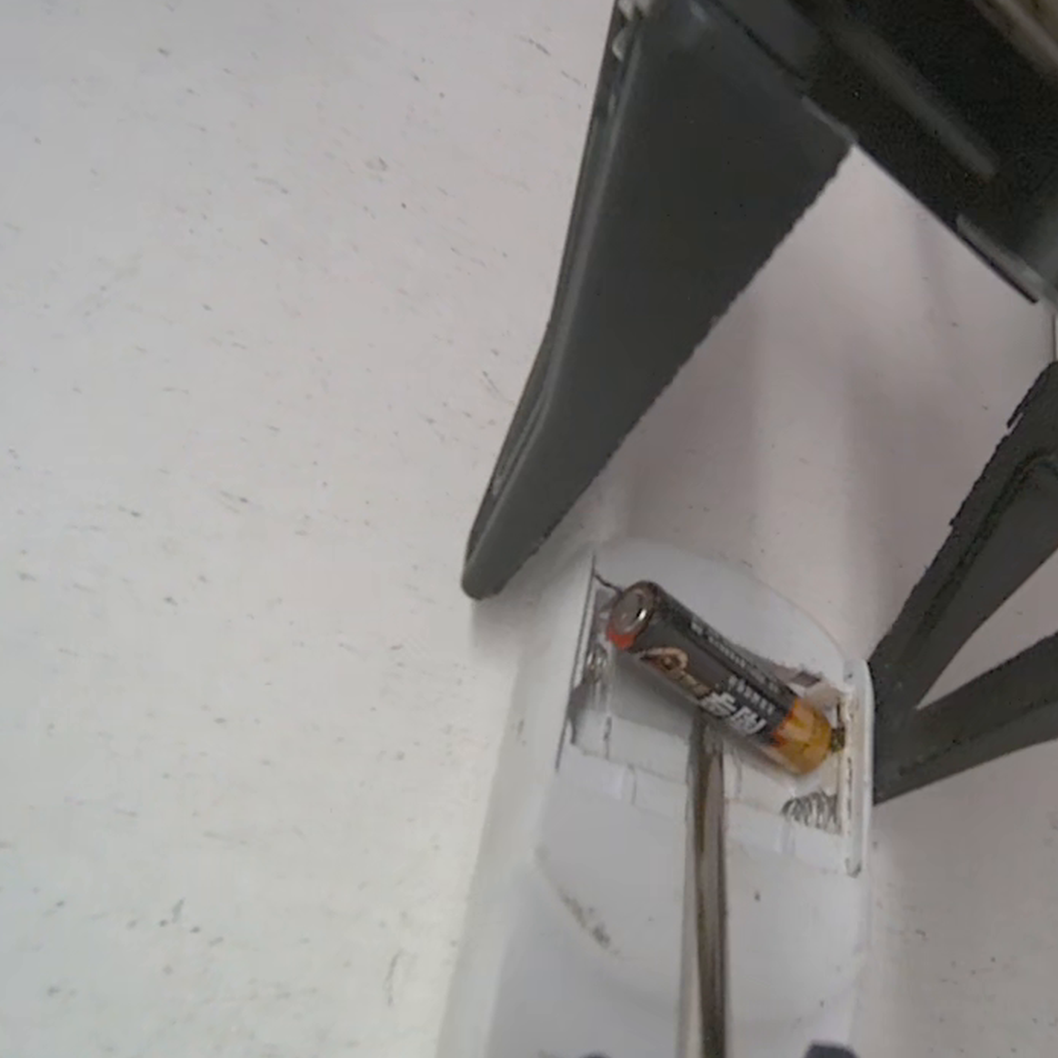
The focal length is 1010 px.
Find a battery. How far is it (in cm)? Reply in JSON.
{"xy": [722, 704], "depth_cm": 14.1}
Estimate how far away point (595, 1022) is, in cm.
11.7
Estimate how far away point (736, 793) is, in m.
0.141
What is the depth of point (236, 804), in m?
0.129
